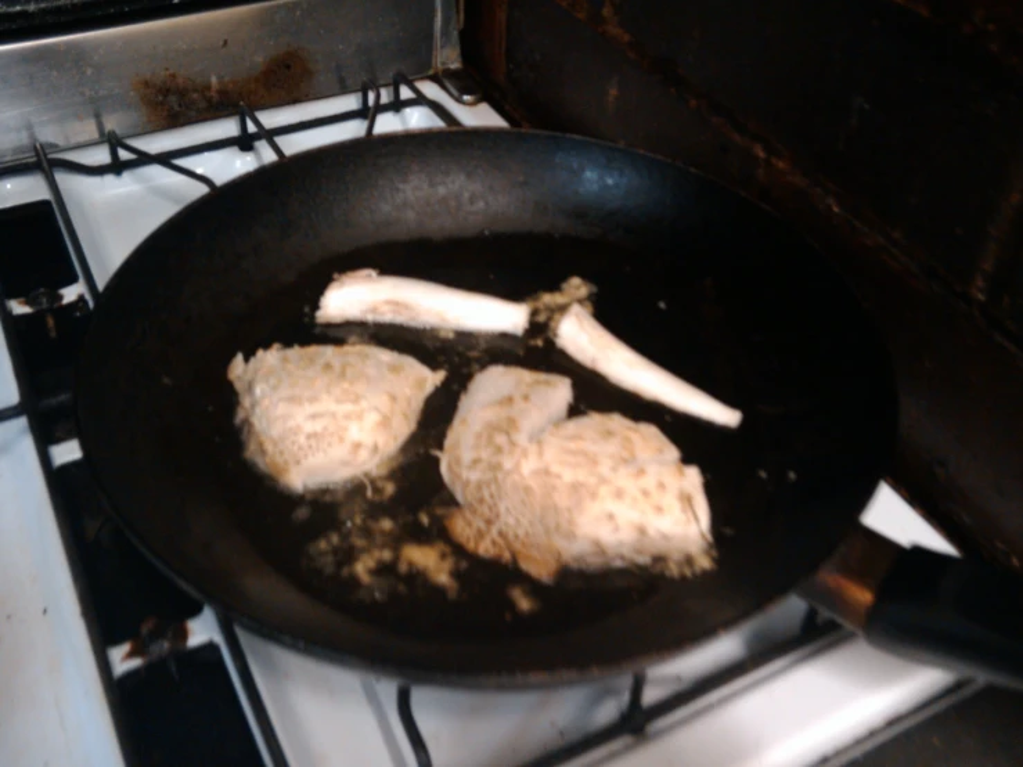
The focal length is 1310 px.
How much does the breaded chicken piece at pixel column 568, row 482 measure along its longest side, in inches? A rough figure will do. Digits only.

4

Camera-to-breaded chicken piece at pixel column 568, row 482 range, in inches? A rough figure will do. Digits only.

18

